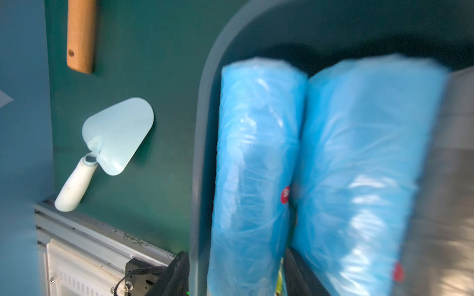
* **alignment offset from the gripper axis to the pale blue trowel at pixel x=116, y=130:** 13.8 centimeters left, 2.8 centimeters up.
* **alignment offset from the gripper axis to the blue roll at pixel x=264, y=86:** 1.5 centimeters right, 8.1 centimeters up.
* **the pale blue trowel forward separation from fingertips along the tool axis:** 12.5 centimeters.
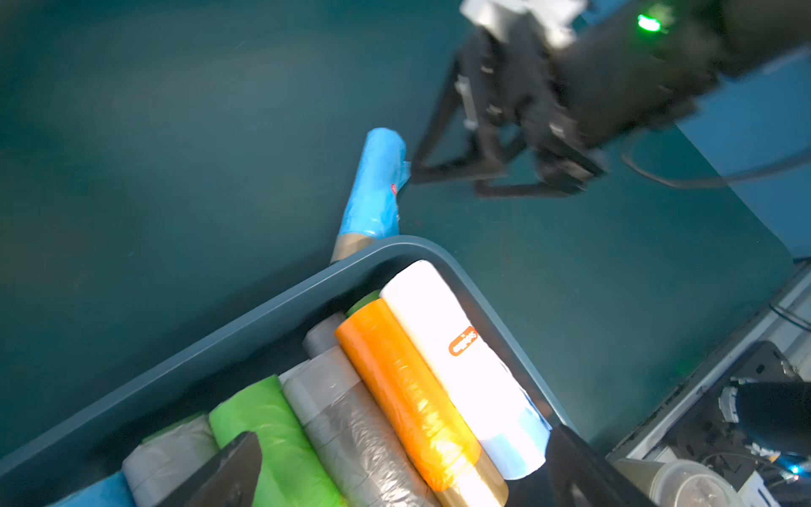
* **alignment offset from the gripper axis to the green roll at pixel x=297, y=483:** 5.7 centimeters left, 8.2 centimeters down.
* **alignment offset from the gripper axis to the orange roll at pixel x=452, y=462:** 3.3 centimeters right, 9.0 centimeters down.
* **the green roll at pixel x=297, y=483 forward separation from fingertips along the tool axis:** 2.9 centimeters.
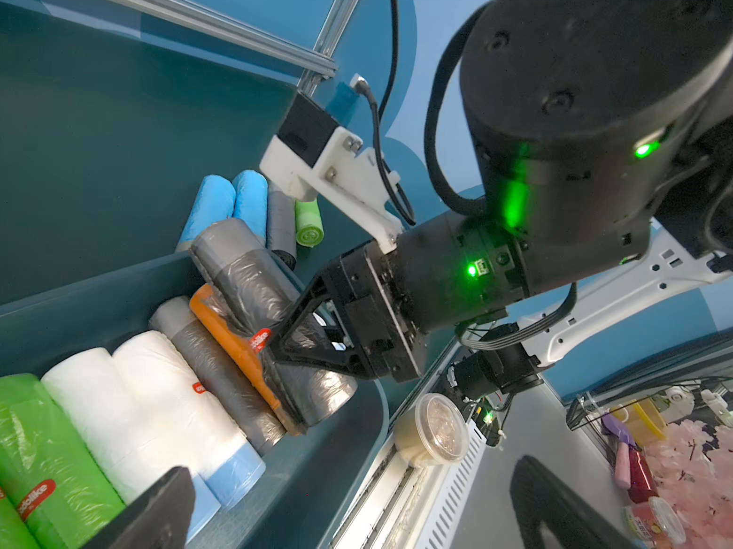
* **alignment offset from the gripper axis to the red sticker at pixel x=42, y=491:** 17.3 centimeters left, 8.9 centimeters down.
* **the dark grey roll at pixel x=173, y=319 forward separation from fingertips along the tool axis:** 17.1 centimeters.
